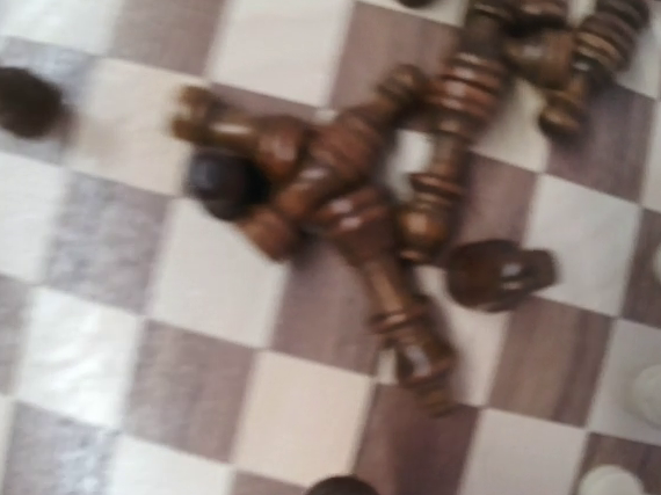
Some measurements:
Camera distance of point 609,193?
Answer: Around 14.6 cm.
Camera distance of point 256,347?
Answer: Around 14.2 cm.
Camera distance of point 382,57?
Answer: Around 14.5 cm.
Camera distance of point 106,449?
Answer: Around 14.0 cm.
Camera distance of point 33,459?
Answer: Around 13.9 cm.
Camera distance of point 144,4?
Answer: Around 14.4 cm.
